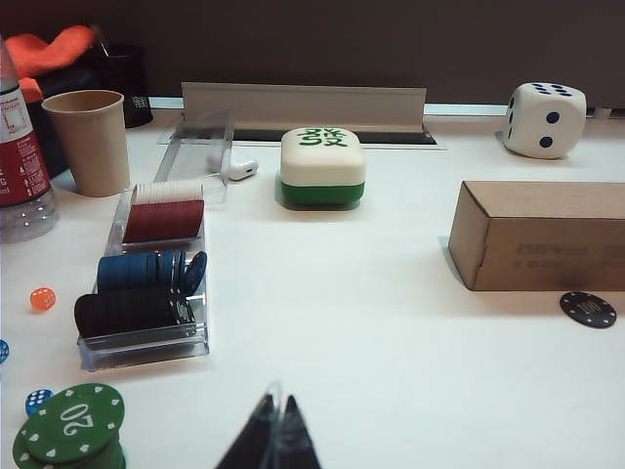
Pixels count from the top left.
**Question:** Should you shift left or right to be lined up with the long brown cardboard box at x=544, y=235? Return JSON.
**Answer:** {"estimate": "right"}

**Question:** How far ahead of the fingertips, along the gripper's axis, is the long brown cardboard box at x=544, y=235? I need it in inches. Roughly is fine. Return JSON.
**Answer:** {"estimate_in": 9}

